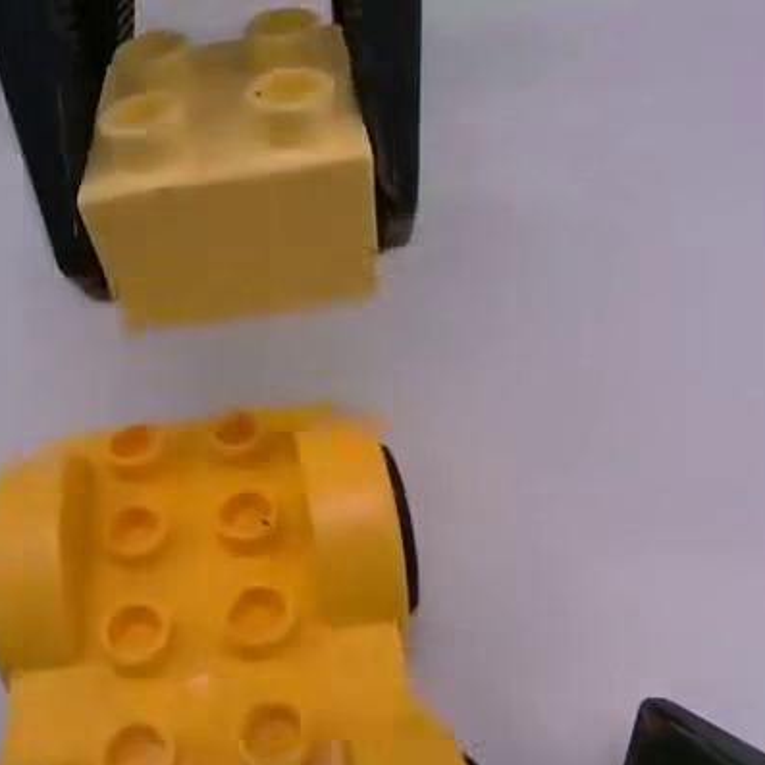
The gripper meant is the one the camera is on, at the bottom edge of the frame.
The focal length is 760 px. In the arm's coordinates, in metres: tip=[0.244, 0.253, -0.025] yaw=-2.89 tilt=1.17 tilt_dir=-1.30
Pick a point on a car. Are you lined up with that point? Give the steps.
Car: pixel (203, 675)
Where the gripper would land if lowered vertically: (277, 748)
Gap right in the picture ~ -0.009 m
Gap up in the picture ~ 0.009 m
Picture right, in the arm's axes = (cos(yaw), sin(yaw)) = (cos(-2.89), sin(-2.89)) = (-0.969, -0.249)
Picture up, in the arm's axes = (-sin(yaw), cos(yaw)) = (0.249, -0.969)
Move = gap right * picture right + gap up * picture up = -0.009 * (-0.969, -0.249) + 0.009 * (0.249, -0.969) = (0.011, -0.006) m
Goal = tip + move = (0.244, 0.253) + (0.011, -0.006) = (0.255, 0.247) m
Distance to move = sqrt(0.011**2 + (-0.006)**2) = 0.013 m
Lined up (within 0.02 m)? 0.013 < 0.02, so yes
